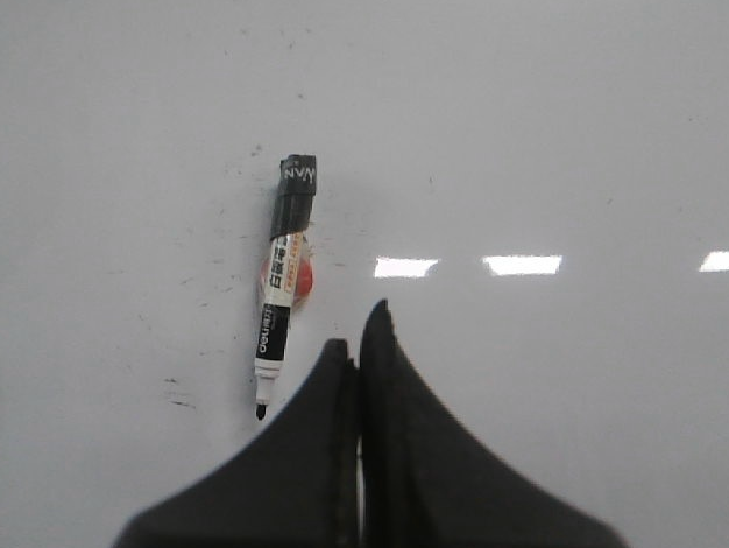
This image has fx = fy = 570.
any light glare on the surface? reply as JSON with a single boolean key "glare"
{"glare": true}
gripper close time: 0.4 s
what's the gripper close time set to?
The gripper close time is 0.4 s.
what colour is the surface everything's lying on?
The surface is white.
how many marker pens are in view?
There is one marker pen.
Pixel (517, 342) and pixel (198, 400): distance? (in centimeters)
18.2 centimeters
